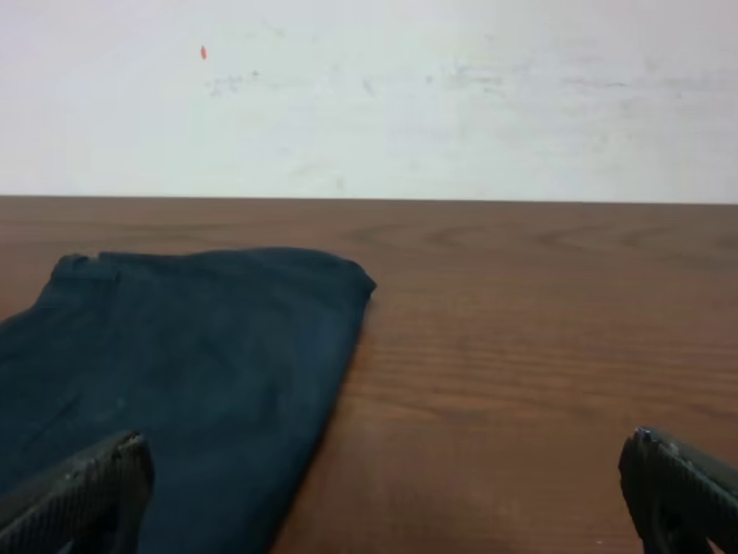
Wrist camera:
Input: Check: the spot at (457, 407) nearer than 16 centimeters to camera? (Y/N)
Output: N.
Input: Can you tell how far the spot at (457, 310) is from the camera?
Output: 41.5 centimeters.
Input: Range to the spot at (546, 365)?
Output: 35.6 centimeters.
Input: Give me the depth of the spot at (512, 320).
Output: 40.1 centimeters.
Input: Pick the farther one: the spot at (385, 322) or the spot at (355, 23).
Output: The spot at (355, 23).
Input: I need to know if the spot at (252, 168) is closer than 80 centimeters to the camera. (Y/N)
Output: Y.
